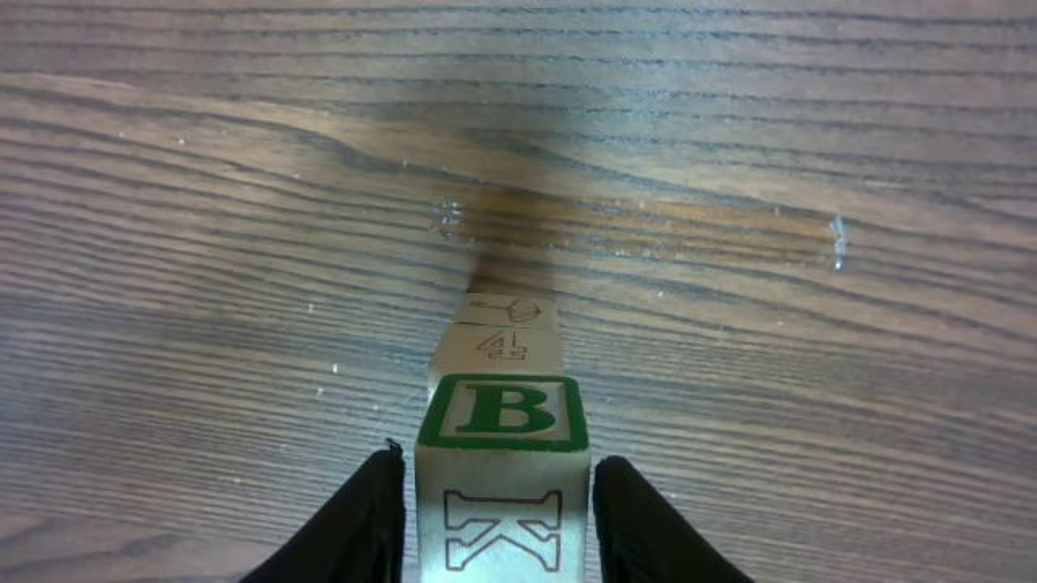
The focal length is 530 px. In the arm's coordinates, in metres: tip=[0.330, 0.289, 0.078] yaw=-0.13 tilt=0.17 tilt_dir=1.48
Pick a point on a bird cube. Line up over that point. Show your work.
Bird cube: pixel (503, 459)
Going straight down, the gripper lands at: (512, 482)
Offset right in the image ≈ -0.002 m
Offset up in the image ≈ 0.007 m
Image right, in the arm's axes = (cos(yaw), sin(yaw)) = (cos(-0.13), sin(-0.13)) = (0.992, -0.130)
Image up, in the arm's axes = (-sin(yaw), cos(yaw)) = (0.130, 0.992)
Move = offset right * image right + offset up * image up = -0.002 * (0.992, -0.130) + 0.007 * (0.130, 0.992) = (-0.001, 0.007) m
Goal = tip + move = (0.330, 0.289) + (-0.001, 0.007) = (0.329, 0.296) m
Distance to move = sqrt((-0.001)^2 + 0.007^2) = 0.007 m
Lined up before the move (within 0.02 m)? 0.007 < 0.02, so yes
